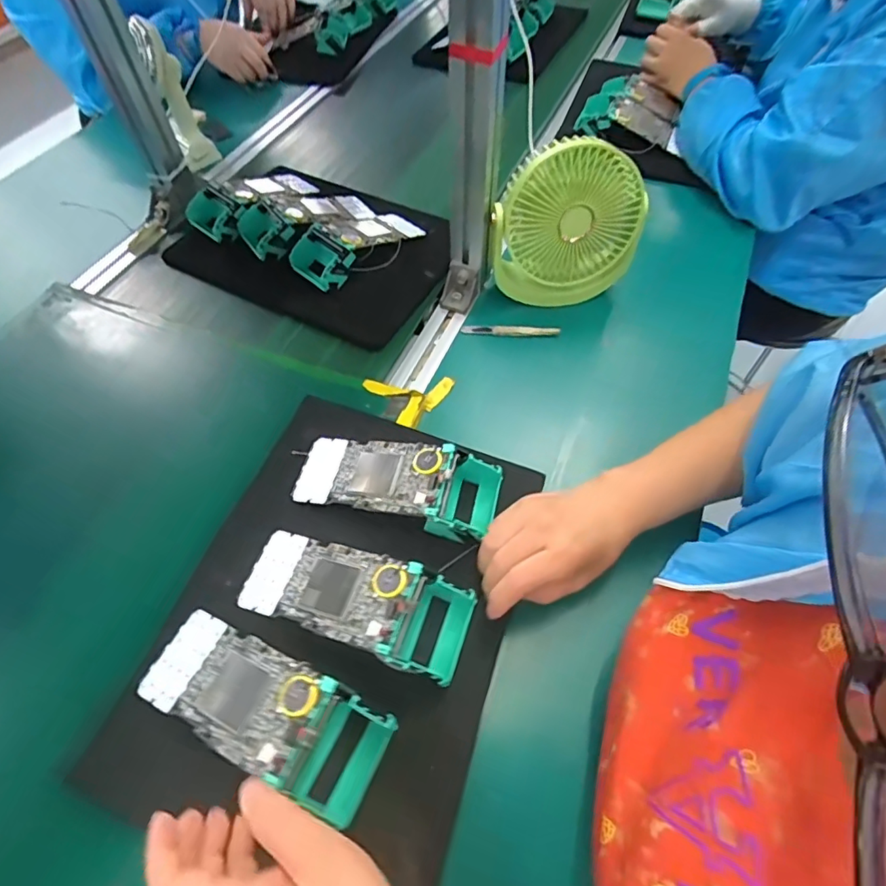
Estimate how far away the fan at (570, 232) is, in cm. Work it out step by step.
Edges: (574, 135), (574, 305)
True size ≈ 18.3 cm
Size in pixels = 305 − 135 = 170 px
Focal length ≈ 520 px
Depth = focal length × true size ÷ size in pixels = 520 × 18.3 ÷ 170 = 56.0 cm
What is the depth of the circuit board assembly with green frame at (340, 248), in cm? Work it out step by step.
Edges: (299, 275), (399, 215)
True size ≈ 14.6 cm
Size in pixels = √((399 − 299)² + (275 − 215)²) = 117 px
Depth = focal length × true size ÷ size in pixels = 520 × 14.6 ÷ 117 = 64.9 cm
